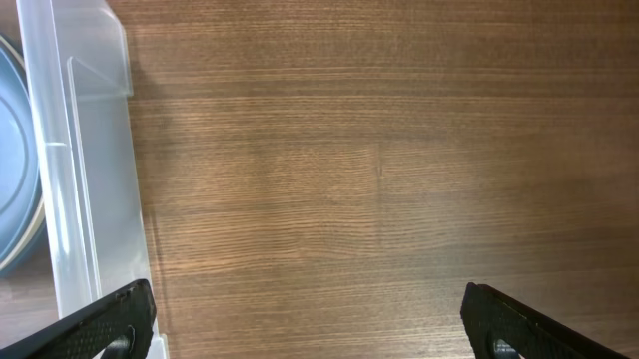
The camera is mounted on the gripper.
The container at (74,36): left or right of the hand?
Left
How far ahead of the fingertips is the container at (74,36), measured along the gripper's pointing direction?
10.9 cm
Tell me whether the container at (74,36) is above or below the gripper axis in the wrist view, and how far.
6.9 cm up
